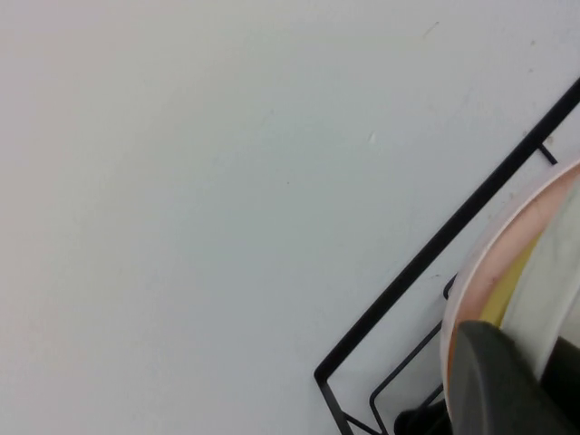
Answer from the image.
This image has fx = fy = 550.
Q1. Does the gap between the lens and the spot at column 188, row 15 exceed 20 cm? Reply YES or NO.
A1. YES

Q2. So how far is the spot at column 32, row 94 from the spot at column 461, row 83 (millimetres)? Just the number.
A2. 237

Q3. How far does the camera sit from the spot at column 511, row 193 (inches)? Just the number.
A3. 14

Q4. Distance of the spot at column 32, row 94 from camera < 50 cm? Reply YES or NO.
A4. YES

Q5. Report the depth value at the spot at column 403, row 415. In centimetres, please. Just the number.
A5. 42

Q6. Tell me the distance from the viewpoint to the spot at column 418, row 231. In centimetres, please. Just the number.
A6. 36

